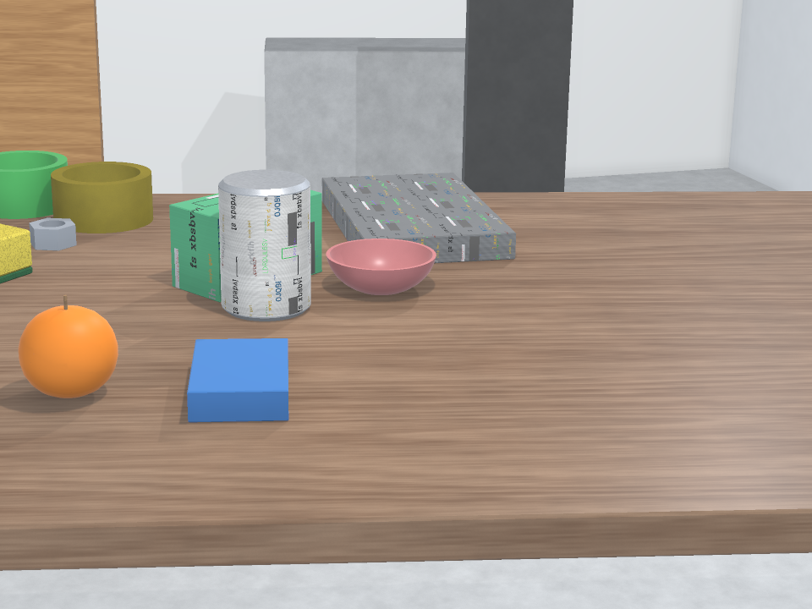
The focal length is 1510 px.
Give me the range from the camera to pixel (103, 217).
1.45 meters.

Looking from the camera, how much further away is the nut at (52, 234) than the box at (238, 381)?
0.36 meters.

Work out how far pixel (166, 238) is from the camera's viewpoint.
1.45 meters.

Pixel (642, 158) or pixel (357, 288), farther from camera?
Pixel (642, 158).

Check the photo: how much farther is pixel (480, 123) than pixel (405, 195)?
2.36 meters.

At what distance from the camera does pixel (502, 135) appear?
3.89 meters.

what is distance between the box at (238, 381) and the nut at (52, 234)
0.43 meters.

